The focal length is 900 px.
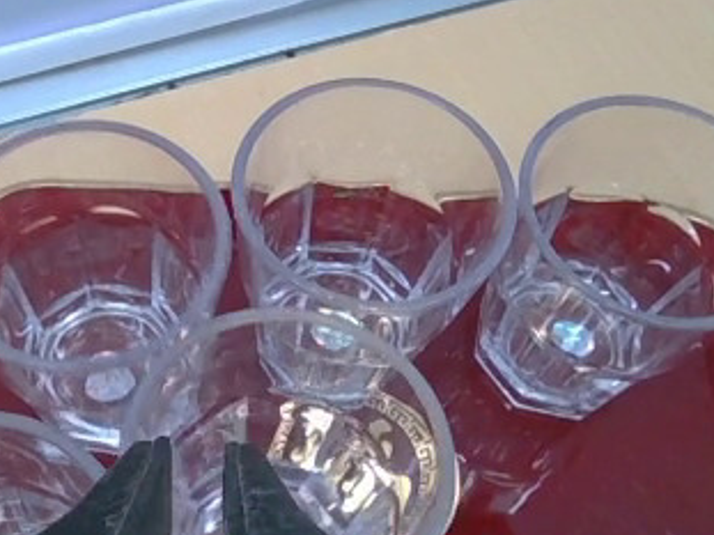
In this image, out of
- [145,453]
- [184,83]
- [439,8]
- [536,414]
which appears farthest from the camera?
[439,8]

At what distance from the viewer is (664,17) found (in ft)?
1.173

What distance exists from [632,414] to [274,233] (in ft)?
0.374

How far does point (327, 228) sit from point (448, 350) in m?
0.050

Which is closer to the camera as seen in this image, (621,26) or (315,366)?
(315,366)

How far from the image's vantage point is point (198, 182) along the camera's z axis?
25.5 centimetres

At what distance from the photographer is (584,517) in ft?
0.804

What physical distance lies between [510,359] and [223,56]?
0.532 feet

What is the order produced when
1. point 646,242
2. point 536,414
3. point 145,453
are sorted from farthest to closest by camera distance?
point 646,242 > point 536,414 > point 145,453

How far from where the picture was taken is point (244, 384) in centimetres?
23.9

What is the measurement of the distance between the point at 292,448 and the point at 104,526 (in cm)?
14.5

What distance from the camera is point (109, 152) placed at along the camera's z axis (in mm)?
278

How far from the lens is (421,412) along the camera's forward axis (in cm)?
25.2

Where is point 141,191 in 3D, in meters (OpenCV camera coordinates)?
(-0.063, -0.022, 0.260)

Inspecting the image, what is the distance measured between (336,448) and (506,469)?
0.154 feet

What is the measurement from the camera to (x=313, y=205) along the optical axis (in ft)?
0.868

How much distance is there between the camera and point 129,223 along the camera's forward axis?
0.254 metres

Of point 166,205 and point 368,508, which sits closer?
point 368,508

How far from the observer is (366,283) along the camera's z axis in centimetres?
26.1

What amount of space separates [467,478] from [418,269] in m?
0.059

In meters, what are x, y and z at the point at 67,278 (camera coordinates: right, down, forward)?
(-0.080, 0.003, 0.242)

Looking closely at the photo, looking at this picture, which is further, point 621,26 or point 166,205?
point 621,26

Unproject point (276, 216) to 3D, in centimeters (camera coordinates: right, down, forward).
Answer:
(-2.3, -1.4, 25.9)
